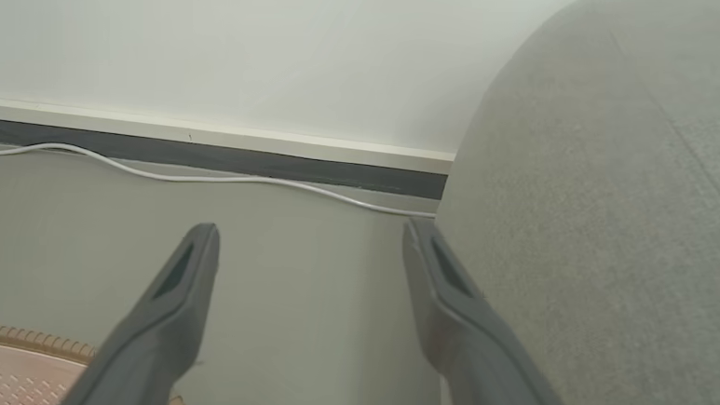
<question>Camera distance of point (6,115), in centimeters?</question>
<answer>about 54.4 cm</answer>
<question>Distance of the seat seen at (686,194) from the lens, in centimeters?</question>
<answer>about 16.3 cm</answer>
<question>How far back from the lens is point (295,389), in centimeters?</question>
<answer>about 42.0 cm</answer>
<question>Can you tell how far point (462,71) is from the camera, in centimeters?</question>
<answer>about 48.1 cm</answer>
